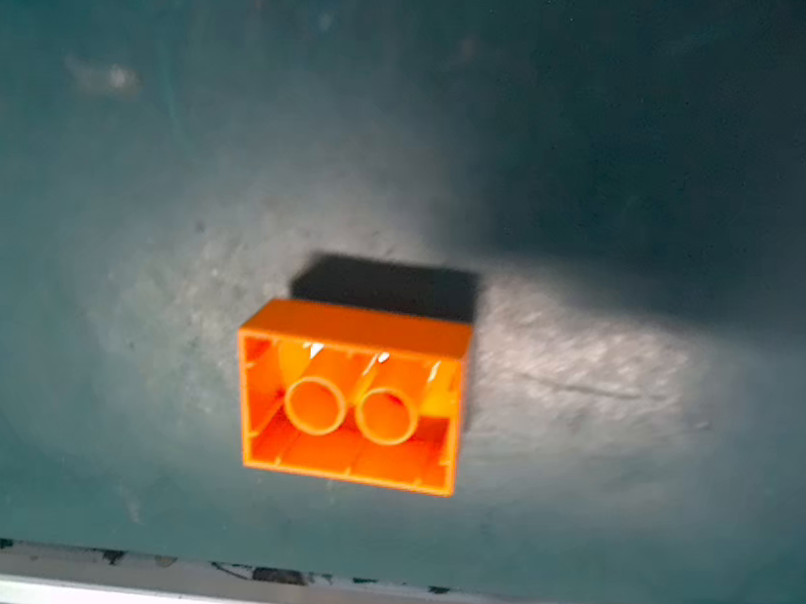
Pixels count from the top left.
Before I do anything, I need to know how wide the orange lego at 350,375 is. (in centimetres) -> 5
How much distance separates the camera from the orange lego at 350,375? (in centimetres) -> 15
